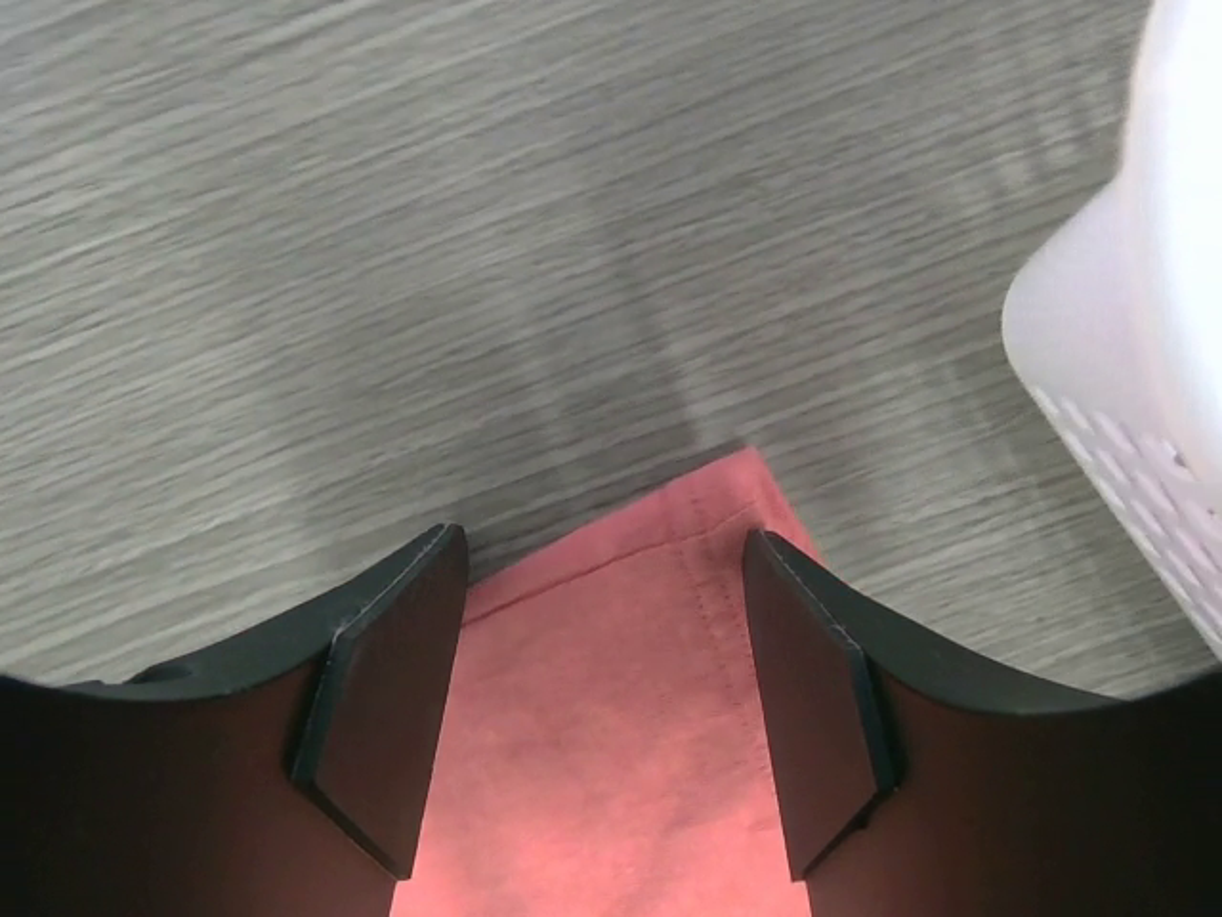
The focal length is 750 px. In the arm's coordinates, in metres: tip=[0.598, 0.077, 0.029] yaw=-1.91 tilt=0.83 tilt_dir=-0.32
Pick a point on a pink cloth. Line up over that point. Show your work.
Pink cloth: pixel (604, 774)
Spot straight below the gripper: (600, 544)
Gap right in the picture: about 0.001 m
Gap up in the picture: about -0.049 m
Picture right, in the arm's axes = (cos(yaw), sin(yaw)) = (cos(-1.91), sin(-1.91)) = (-0.333, -0.943)
Picture up, in the arm's axes = (-sin(yaw), cos(yaw)) = (0.943, -0.333)
Move = gap right * picture right + gap up * picture up = 0.001 * (-0.333, -0.943) + (-0.049) * (0.943, -0.333) = (-0.047, 0.015) m
Target = tip + move = (0.598, 0.077) + (-0.047, 0.015) = (0.551, 0.092) m
Length of the move = sqrt((-0.047)^2 + 0.015^2) = 0.049 m
Lined up already (within 0.02 m)? 0.049 >= 0.02, so no
